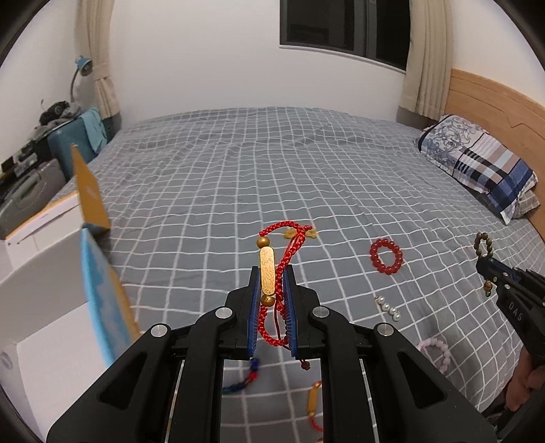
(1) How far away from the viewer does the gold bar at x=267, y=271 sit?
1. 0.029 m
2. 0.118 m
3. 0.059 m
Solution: 2
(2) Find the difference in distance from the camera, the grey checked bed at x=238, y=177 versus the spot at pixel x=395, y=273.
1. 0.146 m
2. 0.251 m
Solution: 2
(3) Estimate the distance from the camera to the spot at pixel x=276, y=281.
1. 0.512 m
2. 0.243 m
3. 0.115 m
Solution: 3
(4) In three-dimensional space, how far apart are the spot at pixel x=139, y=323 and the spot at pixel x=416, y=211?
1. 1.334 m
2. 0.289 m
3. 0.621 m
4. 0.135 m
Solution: 3
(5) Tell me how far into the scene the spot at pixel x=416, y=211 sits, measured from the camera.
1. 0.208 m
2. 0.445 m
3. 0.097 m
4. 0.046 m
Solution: 2
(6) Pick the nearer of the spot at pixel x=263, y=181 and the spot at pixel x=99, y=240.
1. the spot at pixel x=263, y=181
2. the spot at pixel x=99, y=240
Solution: 2
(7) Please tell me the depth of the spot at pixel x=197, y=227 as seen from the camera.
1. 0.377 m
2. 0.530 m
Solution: 1
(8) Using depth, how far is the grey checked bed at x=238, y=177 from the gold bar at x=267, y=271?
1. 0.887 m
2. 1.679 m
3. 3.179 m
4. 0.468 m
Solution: 4
